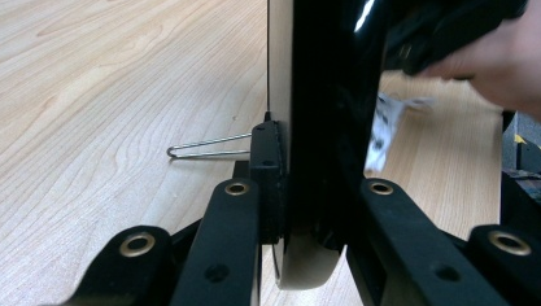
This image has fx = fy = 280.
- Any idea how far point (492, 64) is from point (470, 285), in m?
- They're about 0.171 metres apart.
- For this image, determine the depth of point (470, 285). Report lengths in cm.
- 4.9 centimetres, roughly.
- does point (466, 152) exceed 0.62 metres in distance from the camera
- no
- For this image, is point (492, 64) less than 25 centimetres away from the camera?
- yes
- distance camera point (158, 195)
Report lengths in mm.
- Close to 190 millimetres.
